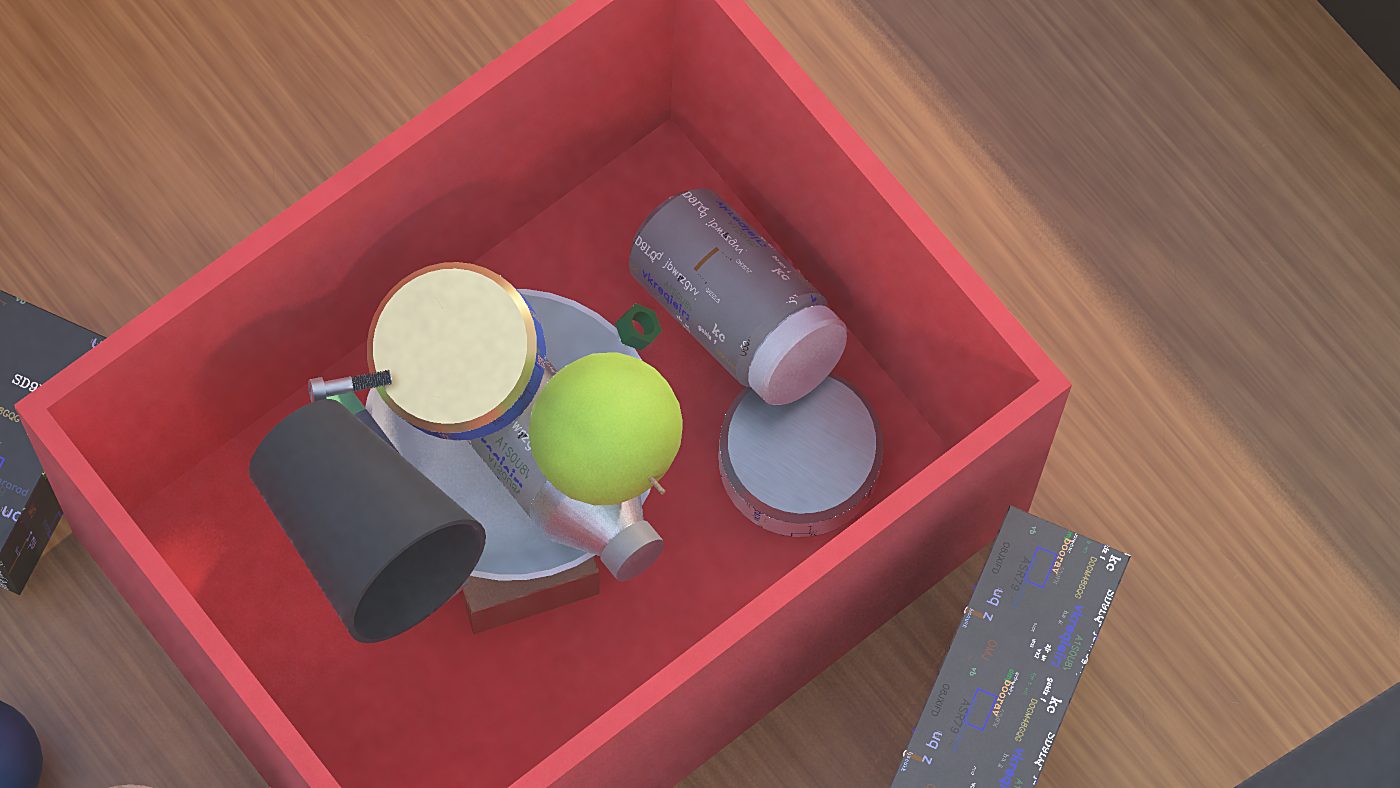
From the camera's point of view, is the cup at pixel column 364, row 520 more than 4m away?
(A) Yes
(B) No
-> B
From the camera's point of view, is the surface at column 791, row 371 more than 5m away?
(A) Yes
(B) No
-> B
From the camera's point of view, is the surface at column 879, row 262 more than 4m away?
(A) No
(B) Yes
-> A
